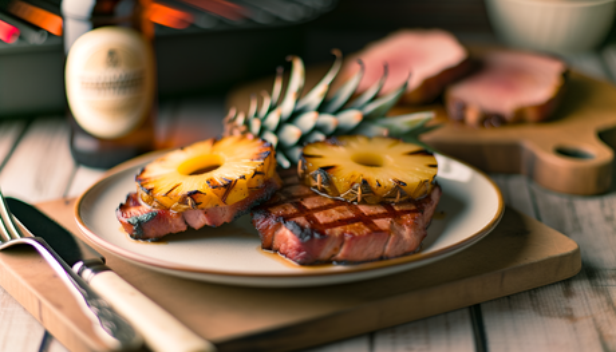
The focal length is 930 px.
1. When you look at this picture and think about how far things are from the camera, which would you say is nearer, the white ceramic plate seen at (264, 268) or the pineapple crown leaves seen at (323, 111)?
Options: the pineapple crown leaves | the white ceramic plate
the white ceramic plate
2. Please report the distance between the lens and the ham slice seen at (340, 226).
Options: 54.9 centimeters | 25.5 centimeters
54.9 centimeters
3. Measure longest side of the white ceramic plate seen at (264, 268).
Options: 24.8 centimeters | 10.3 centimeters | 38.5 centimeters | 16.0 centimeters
24.8 centimeters
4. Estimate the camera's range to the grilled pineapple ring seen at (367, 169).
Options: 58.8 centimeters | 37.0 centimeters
58.8 centimeters
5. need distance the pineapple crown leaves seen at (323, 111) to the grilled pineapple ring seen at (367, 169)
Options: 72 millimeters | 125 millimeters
125 millimeters
